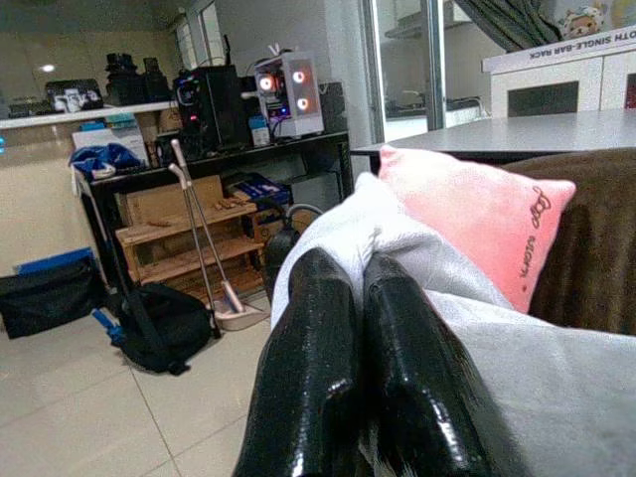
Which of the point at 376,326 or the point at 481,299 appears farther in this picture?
the point at 481,299

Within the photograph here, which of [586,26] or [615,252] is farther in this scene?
[586,26]

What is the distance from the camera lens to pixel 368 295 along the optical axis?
80 mm

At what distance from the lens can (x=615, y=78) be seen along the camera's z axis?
1119mm

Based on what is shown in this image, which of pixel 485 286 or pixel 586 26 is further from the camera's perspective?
pixel 586 26

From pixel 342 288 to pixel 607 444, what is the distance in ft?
0.172

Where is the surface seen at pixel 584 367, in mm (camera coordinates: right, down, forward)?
(48, 24, 72)

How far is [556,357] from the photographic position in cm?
7.5

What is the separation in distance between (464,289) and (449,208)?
438 millimetres

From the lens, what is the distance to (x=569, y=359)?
74mm

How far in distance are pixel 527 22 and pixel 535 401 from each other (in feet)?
5.812

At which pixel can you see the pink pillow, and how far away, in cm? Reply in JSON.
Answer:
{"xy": [476, 214], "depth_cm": 51.9}

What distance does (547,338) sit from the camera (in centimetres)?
7.9

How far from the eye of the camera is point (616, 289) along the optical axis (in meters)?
0.518

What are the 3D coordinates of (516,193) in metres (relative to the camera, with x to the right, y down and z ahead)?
(0.255, -0.055, 0.520)

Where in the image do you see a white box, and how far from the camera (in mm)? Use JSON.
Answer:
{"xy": [557, 52], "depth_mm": 1204}

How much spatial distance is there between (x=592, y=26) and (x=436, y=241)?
161.8 centimetres

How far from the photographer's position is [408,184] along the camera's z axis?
0.566m

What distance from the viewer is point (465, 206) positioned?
1.727ft
